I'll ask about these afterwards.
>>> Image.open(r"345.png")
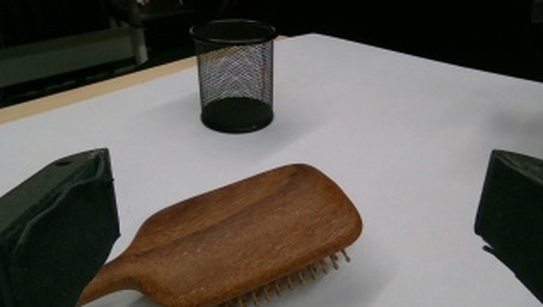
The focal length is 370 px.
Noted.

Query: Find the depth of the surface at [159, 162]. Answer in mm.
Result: around 343 mm
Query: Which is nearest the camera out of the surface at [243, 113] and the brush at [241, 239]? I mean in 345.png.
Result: the brush at [241, 239]
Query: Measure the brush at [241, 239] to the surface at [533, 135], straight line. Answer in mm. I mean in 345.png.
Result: around 374 mm
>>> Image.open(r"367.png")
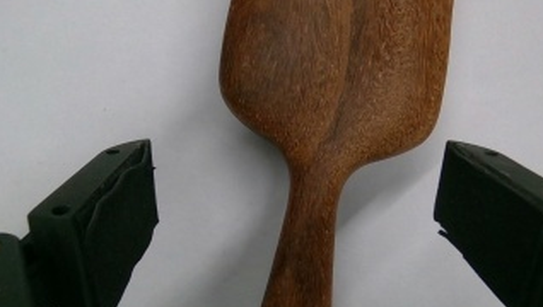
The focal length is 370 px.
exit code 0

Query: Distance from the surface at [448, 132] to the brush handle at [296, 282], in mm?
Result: around 99 mm
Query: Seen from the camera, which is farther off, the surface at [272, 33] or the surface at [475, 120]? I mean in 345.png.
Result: the surface at [475, 120]
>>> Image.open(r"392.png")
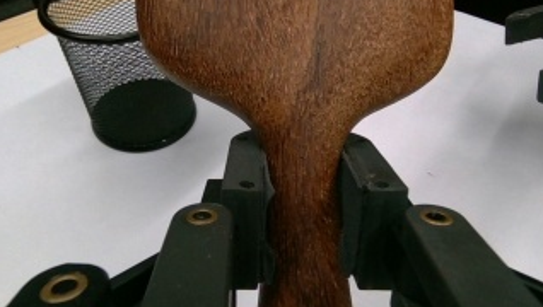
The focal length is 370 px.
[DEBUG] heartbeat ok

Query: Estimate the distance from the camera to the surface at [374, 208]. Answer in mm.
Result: around 73 mm
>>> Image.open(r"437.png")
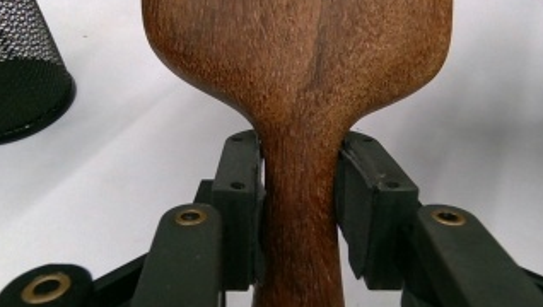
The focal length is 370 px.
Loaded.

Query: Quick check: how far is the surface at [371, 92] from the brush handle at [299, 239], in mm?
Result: around 38 mm
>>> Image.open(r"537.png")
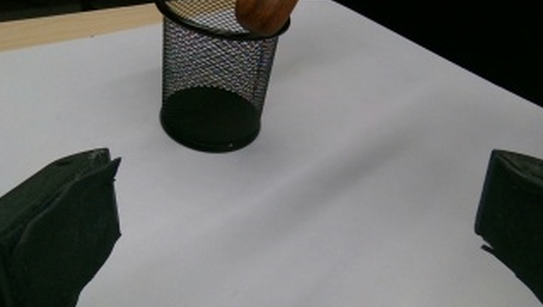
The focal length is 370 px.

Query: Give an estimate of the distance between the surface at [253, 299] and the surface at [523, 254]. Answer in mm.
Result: around 153 mm
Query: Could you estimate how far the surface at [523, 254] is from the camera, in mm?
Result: around 78 mm
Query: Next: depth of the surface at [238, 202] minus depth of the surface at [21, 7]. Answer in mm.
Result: around -1414 mm
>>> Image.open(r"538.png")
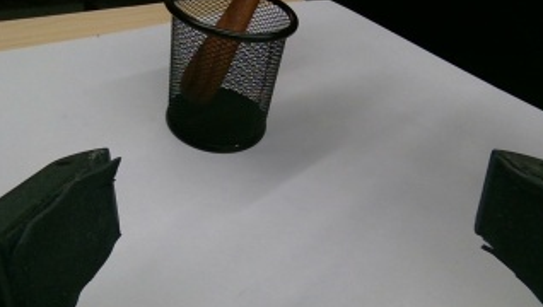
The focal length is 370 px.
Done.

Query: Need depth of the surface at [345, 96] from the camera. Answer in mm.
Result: around 392 mm
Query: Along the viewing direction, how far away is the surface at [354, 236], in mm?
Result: around 253 mm
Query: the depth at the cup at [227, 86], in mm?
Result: around 251 mm
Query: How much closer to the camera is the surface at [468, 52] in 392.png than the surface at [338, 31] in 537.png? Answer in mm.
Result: 117 mm
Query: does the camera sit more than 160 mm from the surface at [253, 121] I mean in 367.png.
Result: nope
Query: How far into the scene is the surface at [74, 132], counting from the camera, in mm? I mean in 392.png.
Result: around 290 mm
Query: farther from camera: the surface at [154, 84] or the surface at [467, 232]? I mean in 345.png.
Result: the surface at [154, 84]
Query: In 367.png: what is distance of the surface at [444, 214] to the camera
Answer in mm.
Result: around 97 mm
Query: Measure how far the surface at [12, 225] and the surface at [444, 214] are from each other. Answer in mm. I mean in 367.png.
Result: around 152 mm
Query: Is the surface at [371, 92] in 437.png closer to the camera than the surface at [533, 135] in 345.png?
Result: yep
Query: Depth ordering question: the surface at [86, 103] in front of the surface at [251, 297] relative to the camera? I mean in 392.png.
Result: nope
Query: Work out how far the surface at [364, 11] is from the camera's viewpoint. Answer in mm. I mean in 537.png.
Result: around 684 mm
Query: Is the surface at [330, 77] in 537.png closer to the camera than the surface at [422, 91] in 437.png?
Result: nope
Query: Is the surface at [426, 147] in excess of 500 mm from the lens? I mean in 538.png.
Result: nope
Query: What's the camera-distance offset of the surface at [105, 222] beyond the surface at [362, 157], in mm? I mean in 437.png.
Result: around 99 mm
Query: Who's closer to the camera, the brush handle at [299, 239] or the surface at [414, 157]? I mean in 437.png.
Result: the brush handle at [299, 239]
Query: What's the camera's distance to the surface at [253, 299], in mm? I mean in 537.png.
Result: around 203 mm
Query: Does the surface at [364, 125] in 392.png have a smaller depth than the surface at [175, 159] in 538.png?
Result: nope
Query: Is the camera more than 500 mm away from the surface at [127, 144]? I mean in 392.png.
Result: nope
